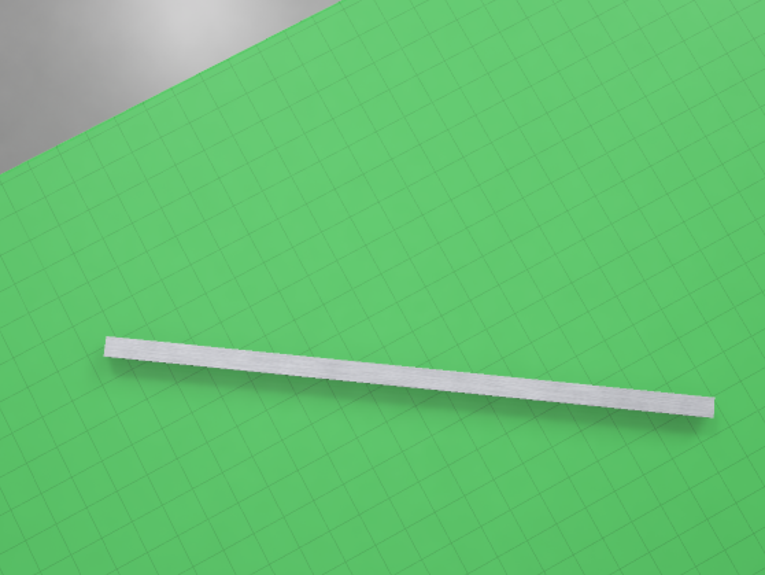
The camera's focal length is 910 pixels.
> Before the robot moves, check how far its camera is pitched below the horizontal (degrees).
83 deg
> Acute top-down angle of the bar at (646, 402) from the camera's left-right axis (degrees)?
5 deg
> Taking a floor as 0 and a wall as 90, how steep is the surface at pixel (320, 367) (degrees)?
0 deg
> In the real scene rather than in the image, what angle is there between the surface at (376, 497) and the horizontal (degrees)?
0 deg
